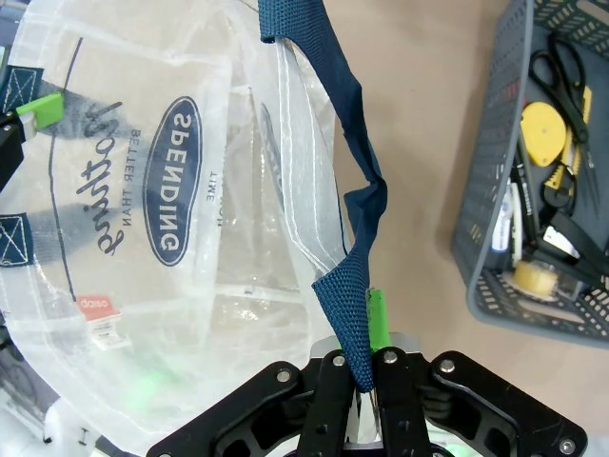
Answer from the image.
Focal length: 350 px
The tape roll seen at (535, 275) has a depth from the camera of 283 mm.
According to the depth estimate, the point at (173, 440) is 74 mm from the camera.
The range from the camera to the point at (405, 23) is 314 mm.
